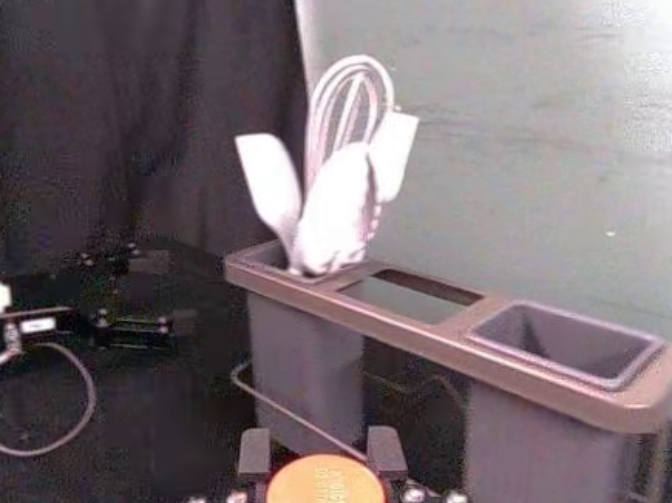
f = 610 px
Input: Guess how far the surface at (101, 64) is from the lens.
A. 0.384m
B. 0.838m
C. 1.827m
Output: B. 0.838m
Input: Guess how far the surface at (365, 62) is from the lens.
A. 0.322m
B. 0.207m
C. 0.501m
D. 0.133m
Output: A. 0.322m
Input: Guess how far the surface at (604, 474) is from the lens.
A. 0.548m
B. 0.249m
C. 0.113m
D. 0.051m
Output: B. 0.249m
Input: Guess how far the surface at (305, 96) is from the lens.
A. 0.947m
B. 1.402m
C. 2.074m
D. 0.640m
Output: A. 0.947m
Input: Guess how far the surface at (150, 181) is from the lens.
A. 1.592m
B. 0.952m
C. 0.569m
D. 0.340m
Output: B. 0.952m
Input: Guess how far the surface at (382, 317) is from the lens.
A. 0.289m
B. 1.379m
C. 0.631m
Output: A. 0.289m
